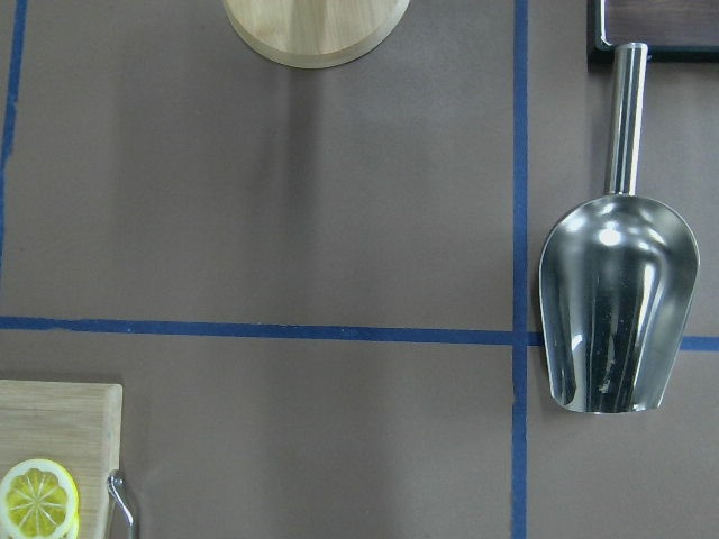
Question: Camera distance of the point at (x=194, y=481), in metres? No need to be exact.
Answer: The point at (x=194, y=481) is at a depth of 0.38 metres.

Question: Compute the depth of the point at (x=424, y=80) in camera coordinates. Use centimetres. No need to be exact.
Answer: The point at (x=424, y=80) appears at a camera distance of 39 centimetres.

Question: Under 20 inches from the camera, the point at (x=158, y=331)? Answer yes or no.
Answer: yes

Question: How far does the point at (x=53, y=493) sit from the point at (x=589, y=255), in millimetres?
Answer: The direct distance between the point at (x=589, y=255) and the point at (x=53, y=493) works out to 403 millimetres.

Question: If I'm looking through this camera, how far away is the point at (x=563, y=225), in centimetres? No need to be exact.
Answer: Along the camera's viewing axis, the point at (x=563, y=225) is 34 centimetres out.

